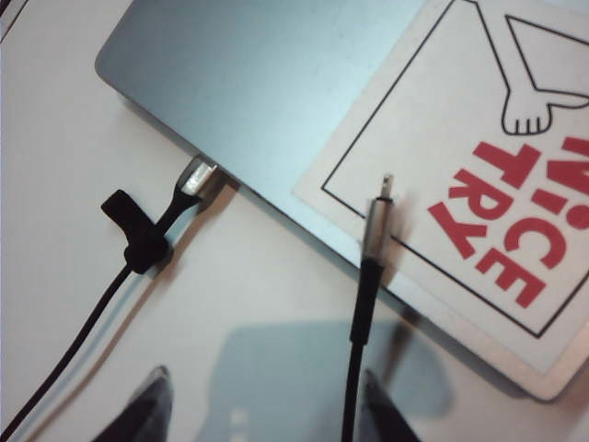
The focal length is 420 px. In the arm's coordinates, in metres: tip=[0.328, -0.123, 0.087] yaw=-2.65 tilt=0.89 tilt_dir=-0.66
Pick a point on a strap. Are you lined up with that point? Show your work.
Strap: pixel (138, 231)
Where the gripper would land if lowered vertically: (348, 376)
Gap right in the picture: about -0.093 m
Gap up in the picture: about 0.057 m
Picture right, in the arm's axes = (cos(yaw), sin(yaw)) = (cos(-2.65), sin(-2.65)) = (-0.882, -0.472)
Picture up, in the arm's axes = (-sin(yaw), cos(yaw)) = (0.472, -0.882)
Move = gap right * picture right + gap up * picture up = -0.093 * (-0.882, -0.472) + 0.057 * (0.472, -0.882) = (0.109, -0.006) m
Goal = tip + move = (0.328, -0.123) + (0.109, -0.006) = (0.437, -0.129) m
Distance to move = sqrt(0.109^2 + (-0.006)^2) = 0.109 m
Lined up (within 0.02 m)? 0.109 >= 0.02, so no
